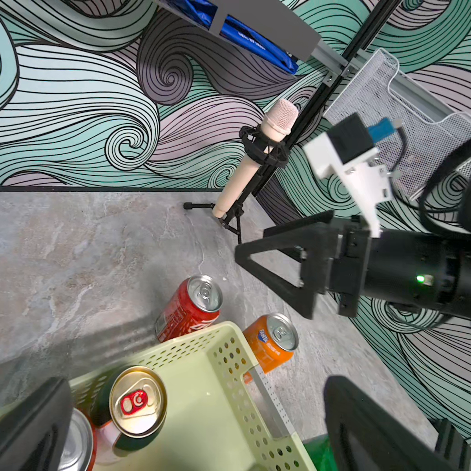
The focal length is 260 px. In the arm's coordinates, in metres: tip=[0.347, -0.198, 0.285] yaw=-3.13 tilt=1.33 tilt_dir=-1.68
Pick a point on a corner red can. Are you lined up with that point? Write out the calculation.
Corner red can: at (192, 309)
Where the gripper would land if it went straight down: below the picture
Offset right in the picture: about 0.072 m
Offset up in the picture: about 0.154 m
Picture right, in the arm's axes = (cos(yaw), sin(yaw)) = (cos(-3.13), sin(-3.13)) = (-1.000, -0.012)
Picture up, in the arm's axes = (-sin(yaw), cos(yaw)) = (0.012, -1.000)
Move = offset right * picture right + offset up * picture up = 0.072 * (-1.000, -0.012) + 0.154 * (0.012, -1.000) = (-0.070, -0.155) m
Target = tip + move = (0.347, -0.198) + (-0.070, -0.155) = (0.277, -0.353) m
Length of the move = sqrt((-0.070)^2 + (-0.155)^2) = 0.170 m
Lined up (within 0.02 m)? 0.170 >= 0.02, so no
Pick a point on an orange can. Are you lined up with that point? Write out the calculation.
Orange can: at (270, 334)
Where the gripper would land if it went straight down: below the picture
Offset right in the picture: about 0.186 m
Offset up in the picture: about 0.146 m
Picture right, in the arm's axes = (cos(yaw), sin(yaw)) = (cos(-3.13), sin(-3.13)) = (-1.000, -0.012)
Picture up, in the arm's axes = (-sin(yaw), cos(yaw)) = (0.012, -1.000)
Move = offset right * picture right + offset up * picture up = 0.186 * (-1.000, -0.012) + 0.146 * (0.012, -1.000) = (-0.184, -0.148) m
Target = tip + move = (0.347, -0.198) + (-0.184, -0.148) = (0.163, -0.346) m
Length of the move = sqrt((-0.184)^2 + (-0.148)^2) = 0.236 m
Lined up (within 0.02 m)? 0.236 >= 0.02, so no
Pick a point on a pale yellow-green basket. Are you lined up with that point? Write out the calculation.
Pale yellow-green basket: at (215, 434)
Where the gripper would land if it went straight down: below the picture
Offset right in the picture: about 0.155 m
Offset up in the picture: about 0.060 m
Picture right, in the arm's axes = (cos(yaw), sin(yaw)) = (cos(-3.13), sin(-3.13)) = (-1.000, -0.012)
Picture up, in the arm's axes = (-sin(yaw), cos(yaw)) = (0.012, -1.000)
Move = offset right * picture right + offset up * picture up = 0.155 * (-1.000, -0.012) + 0.060 * (0.012, -1.000) = (-0.154, -0.062) m
Target = tip + move = (0.347, -0.198) + (-0.154, -0.062) = (0.193, -0.260) m
Length of the move = sqrt((-0.154)^2 + (-0.062)^2) = 0.166 m
Lined up (within 0.02 m)? 0.166 >= 0.02, so no
